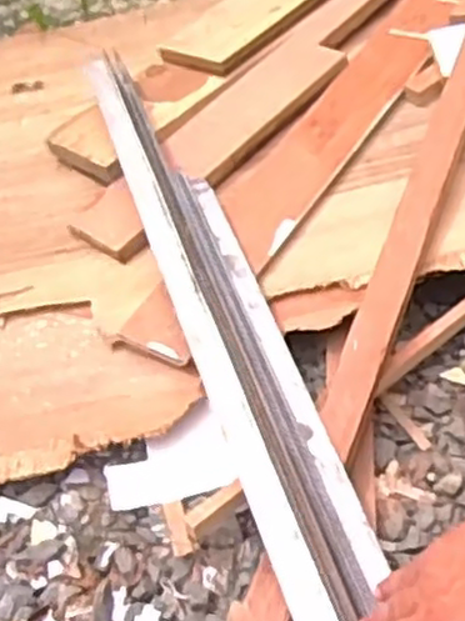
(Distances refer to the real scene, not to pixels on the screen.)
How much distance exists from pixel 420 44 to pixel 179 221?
16.07 inches

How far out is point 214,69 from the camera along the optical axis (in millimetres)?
1046

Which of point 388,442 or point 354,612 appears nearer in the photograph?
point 354,612

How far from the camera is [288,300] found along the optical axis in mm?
823

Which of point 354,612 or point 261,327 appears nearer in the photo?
point 354,612

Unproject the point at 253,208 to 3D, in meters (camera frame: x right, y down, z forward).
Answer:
(0.023, -0.109, 0.920)

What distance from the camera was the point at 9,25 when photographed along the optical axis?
1381 millimetres

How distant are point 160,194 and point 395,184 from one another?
0.813 feet

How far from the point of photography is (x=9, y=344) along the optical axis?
861 mm

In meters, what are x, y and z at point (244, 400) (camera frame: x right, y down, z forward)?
(0.010, 0.076, 0.703)

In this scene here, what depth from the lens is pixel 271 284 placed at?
2.728ft

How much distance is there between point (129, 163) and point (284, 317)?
0.248 meters

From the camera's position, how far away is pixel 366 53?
1.032 meters

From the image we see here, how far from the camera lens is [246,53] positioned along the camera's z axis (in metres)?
1.047

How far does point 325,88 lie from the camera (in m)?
0.999

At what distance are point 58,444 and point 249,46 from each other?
554mm

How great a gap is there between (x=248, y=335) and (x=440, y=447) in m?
0.200

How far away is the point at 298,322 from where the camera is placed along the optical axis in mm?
808

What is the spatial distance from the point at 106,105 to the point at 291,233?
0.270 metres

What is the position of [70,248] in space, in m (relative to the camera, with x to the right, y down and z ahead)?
(-0.175, -0.067, 0.932)
